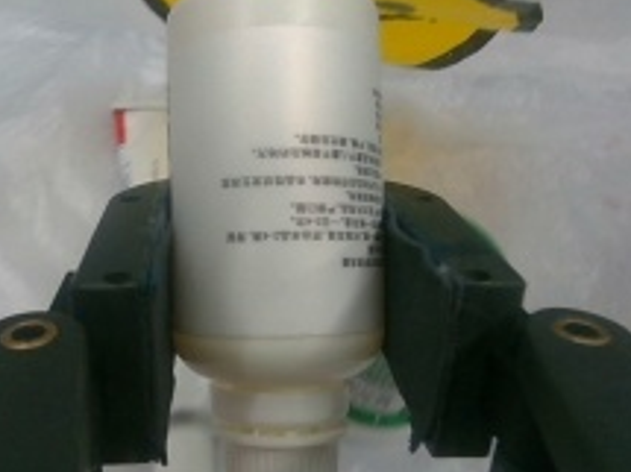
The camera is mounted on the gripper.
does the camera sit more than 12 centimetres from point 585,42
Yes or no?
yes

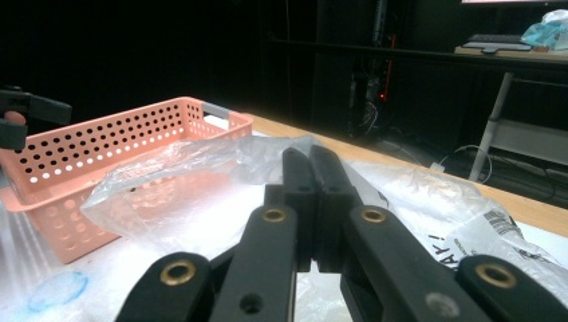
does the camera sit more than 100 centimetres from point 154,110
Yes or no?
no

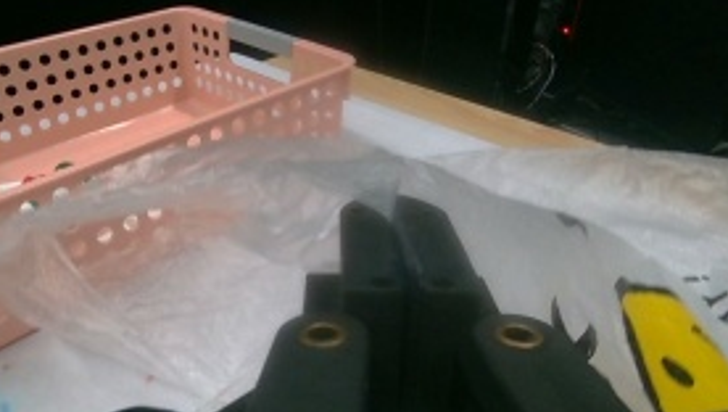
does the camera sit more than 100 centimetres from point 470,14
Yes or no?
yes

